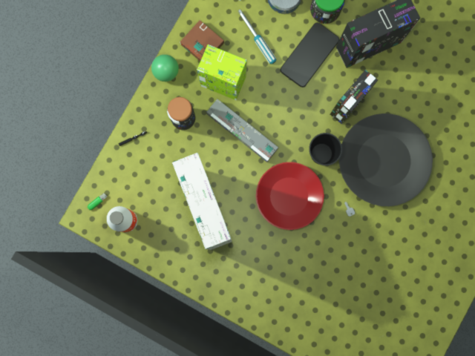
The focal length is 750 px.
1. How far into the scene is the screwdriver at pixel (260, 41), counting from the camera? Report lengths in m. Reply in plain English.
The distance between the lens and the screwdriver at pixel (260, 41) is 1.84m.
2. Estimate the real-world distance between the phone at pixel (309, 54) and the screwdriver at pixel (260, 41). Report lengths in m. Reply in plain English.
The phone at pixel (309, 54) and the screwdriver at pixel (260, 41) sit about 0.13m from each other.
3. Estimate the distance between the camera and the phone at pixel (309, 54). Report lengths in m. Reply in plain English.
The scene depth at the phone at pixel (309, 54) is 1.85m.
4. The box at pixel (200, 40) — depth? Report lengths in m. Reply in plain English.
Relative to the camera, the box at pixel (200, 40) sits at a depth of 1.84m.
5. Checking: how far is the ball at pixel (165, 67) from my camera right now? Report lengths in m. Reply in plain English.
The distance between the camera and the ball at pixel (165, 67) comes out to 1.79m.
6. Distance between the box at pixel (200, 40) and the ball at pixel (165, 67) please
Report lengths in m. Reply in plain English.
The real-world distance between the box at pixel (200, 40) and the ball at pixel (165, 67) is approximately 0.12m.
